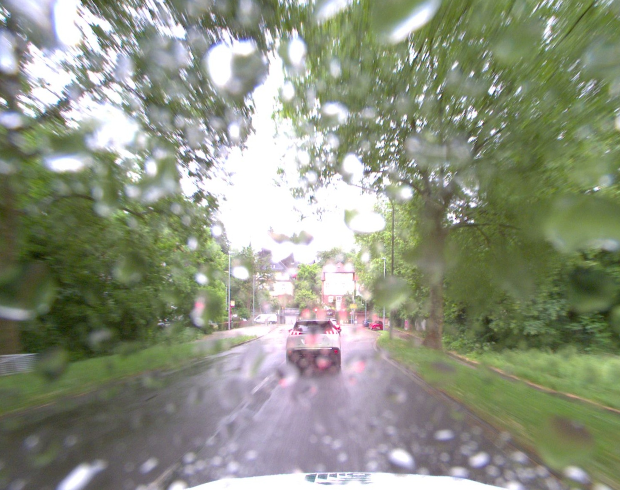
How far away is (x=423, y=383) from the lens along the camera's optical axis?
8.90m

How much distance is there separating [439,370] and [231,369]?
6280mm

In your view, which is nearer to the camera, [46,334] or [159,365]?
[159,365]

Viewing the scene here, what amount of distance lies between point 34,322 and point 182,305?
17.3m

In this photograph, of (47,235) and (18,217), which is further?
(47,235)

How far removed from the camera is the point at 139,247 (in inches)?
763

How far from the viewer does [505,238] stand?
61.8 ft

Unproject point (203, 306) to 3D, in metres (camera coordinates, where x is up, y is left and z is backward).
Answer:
(-5.02, 8.55, -33.49)

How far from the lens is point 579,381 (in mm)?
16013

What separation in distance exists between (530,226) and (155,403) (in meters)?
14.7

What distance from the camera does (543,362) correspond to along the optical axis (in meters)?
20.6

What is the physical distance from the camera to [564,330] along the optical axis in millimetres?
28621

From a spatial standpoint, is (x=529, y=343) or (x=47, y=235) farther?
(x=529, y=343)

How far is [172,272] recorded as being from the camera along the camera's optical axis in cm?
3024

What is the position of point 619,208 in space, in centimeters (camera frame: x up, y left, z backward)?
(200, -1758, -2312)

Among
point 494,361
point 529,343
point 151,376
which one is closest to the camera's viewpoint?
point 151,376

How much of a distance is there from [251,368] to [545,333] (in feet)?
76.7

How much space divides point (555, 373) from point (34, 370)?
69.5 feet

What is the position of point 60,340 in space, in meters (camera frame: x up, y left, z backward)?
(-5.00, 13.03, -21.87)

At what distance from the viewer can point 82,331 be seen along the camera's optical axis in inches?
836

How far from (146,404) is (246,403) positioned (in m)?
1.93

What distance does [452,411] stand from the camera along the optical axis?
6.29 m

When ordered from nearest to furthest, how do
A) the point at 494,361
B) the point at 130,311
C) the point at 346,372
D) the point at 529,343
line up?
the point at 346,372
the point at 130,311
the point at 494,361
the point at 529,343
